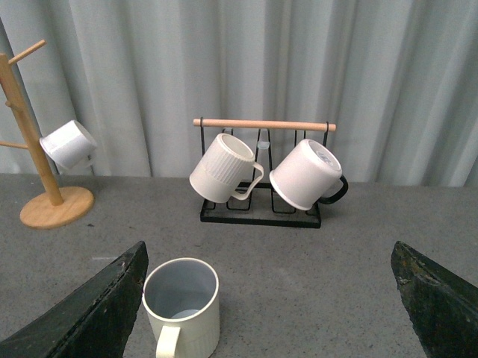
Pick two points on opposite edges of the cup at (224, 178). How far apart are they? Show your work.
Physical size ≈ 11.6 cm
Edges: (209, 200), (247, 145)
Size in the image = √((247 − 209)² + (200 − 145)²) = 67 px
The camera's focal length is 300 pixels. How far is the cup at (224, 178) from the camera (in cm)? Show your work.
Distance = focal length × physical size / size in the image = 300 × 11.6 / 67 = 51.9 cm
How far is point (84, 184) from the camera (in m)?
0.68
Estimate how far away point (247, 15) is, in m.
0.53
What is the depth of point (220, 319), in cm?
38.8
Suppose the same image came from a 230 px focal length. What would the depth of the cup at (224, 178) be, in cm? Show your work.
Distance = focal length × physical size / size in the image = 230 × 11.6 / 67 = 39.8 cm
